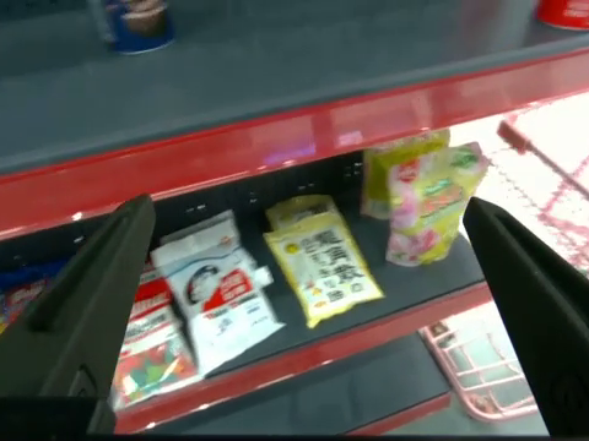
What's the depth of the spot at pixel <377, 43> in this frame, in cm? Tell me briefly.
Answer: It's roughly 35.8 centimetres from the lens.
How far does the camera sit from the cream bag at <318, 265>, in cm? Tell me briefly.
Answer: It's roughly 66.7 centimetres from the lens.
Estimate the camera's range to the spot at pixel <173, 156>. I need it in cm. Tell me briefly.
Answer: I'd say 27.8 centimetres.
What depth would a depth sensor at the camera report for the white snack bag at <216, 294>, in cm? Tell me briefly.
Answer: It's 61.5 centimetres away.
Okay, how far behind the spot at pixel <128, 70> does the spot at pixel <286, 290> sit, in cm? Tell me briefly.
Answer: The spot at pixel <286, 290> sits 31.4 centimetres further back.
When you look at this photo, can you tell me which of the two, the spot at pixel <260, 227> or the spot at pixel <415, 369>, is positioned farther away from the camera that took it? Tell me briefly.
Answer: I think the spot at pixel <415, 369>.
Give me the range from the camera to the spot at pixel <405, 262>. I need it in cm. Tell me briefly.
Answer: I'd estimate 69.8 centimetres.
